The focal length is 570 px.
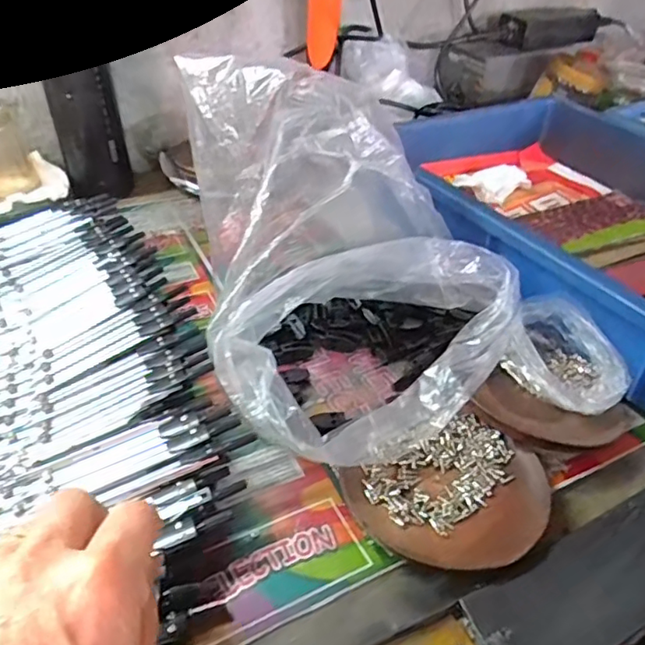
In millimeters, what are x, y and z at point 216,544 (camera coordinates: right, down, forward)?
(-56, 118, 302)

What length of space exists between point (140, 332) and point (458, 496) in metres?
0.228

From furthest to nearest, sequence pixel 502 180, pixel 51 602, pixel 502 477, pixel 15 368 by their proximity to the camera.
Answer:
pixel 502 180 → pixel 15 368 → pixel 502 477 → pixel 51 602

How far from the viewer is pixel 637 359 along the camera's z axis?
0.355 metres

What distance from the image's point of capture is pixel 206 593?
28.2 centimetres

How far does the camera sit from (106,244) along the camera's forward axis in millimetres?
460

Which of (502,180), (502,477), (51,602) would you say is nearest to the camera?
(51,602)

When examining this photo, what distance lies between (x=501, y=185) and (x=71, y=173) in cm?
45.4

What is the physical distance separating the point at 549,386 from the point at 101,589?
0.961ft

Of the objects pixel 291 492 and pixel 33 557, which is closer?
pixel 33 557

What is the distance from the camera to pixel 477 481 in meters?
0.332

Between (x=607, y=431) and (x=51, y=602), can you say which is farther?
(x=607, y=431)

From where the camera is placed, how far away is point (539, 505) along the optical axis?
12.23 inches

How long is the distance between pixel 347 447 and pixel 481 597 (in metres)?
0.102

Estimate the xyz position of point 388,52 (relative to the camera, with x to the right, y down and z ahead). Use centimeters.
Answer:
(7.9, -32.4, 68.2)

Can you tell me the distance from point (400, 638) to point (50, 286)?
0.346 metres

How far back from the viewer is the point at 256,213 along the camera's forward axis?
0.384 metres

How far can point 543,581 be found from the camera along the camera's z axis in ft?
0.939

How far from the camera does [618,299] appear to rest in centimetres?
35.0

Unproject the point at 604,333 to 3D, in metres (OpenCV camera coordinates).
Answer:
(0.184, 0.007, 0.371)

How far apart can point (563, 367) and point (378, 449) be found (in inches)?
6.19

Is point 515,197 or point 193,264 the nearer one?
point 193,264

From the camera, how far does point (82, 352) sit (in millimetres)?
377
